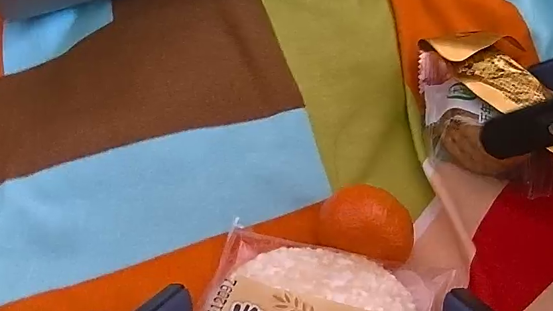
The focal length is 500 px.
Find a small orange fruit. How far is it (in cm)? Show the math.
Position in the image: (361, 219)
Endpoints: (320, 208), (413, 233)
Apparent span = sqrt((413 - 320)**2 + (233 - 208)**2) = 96 px
True span ~ 3.7 cm
Depth = focal length * true span / apparent span = 500 * 3.7 / 96 = 19.3 cm
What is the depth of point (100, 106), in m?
0.191
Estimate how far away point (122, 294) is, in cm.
16.1
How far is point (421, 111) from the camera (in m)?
0.231
